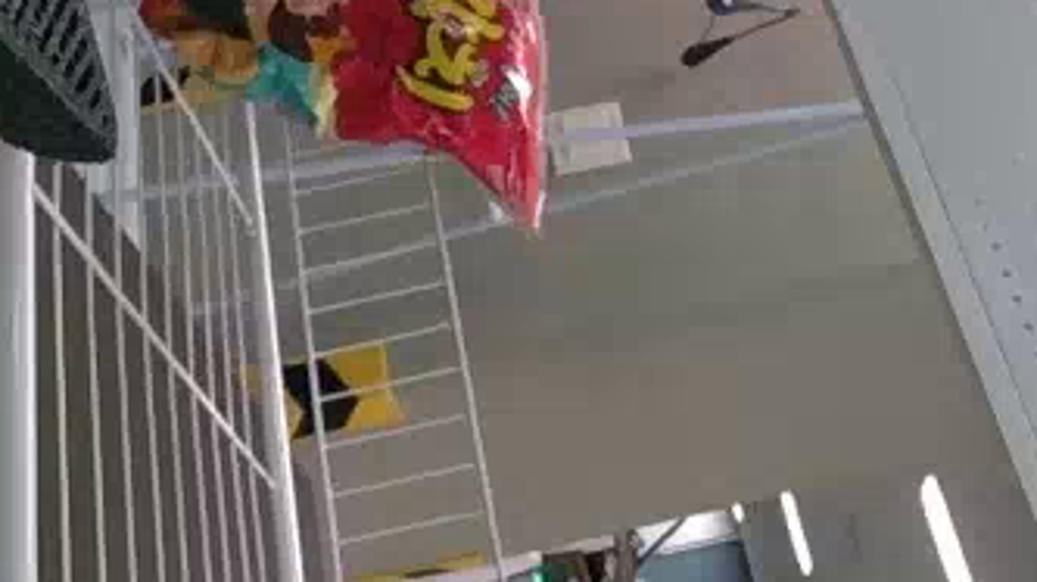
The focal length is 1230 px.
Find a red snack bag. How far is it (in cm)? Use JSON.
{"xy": [440, 66], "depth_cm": 62.1}
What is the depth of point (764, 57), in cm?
198.1
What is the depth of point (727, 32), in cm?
201.3
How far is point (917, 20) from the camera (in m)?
0.687
